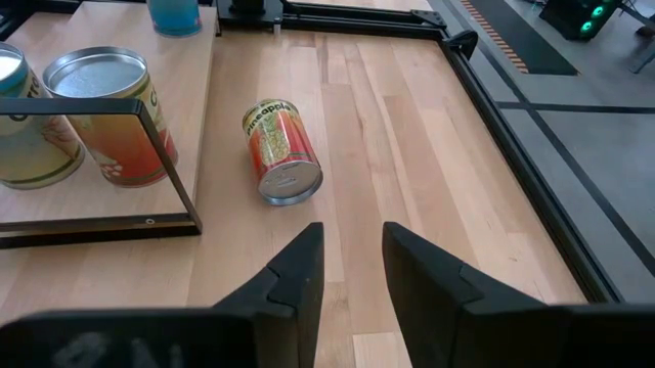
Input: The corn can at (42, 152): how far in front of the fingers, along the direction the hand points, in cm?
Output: 16 cm.
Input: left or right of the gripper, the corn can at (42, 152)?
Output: Left.
